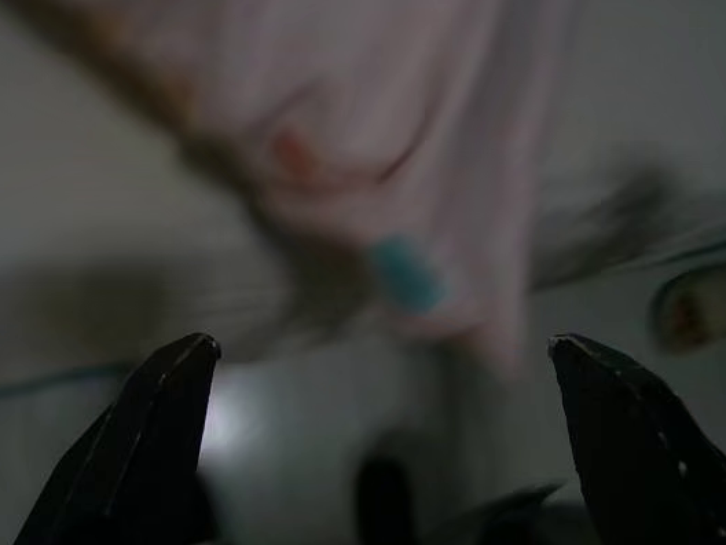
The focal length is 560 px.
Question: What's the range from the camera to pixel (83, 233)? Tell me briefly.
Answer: Around 18.4 cm.

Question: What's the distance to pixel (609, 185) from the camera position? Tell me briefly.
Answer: 28.7 cm from the camera.

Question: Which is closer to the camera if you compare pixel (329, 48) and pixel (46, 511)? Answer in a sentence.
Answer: The nearer one is pixel (46, 511).

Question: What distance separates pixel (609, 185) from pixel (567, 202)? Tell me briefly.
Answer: Roughly 2.3 cm.

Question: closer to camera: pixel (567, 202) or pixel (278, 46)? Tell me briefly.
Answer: Going with pixel (278, 46).

